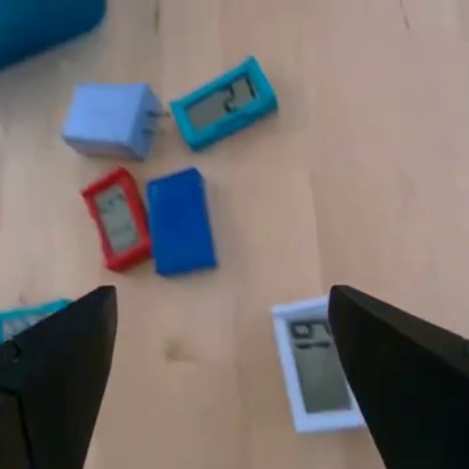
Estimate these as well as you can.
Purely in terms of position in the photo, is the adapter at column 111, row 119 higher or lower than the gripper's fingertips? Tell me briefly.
In the photo, the adapter at column 111, row 119 appears higher than the gripper's fingertips.
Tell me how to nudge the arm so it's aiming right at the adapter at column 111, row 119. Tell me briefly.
6.3 centimetres to the left and 2.7 centimetres up, roughly.
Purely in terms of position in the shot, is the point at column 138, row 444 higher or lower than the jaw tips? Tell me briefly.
In the shot, the point at column 138, row 444 appears lower than the jaw tips.
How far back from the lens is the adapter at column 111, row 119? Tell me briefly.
About 28.2 centimetres.
